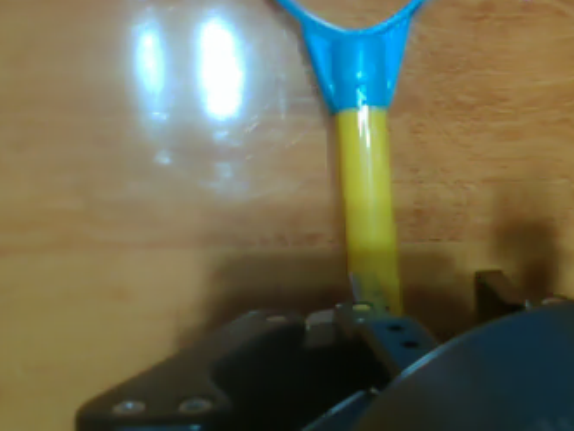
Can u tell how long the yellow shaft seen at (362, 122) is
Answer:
6.7 cm
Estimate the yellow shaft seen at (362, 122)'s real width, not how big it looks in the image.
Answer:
1.8 cm
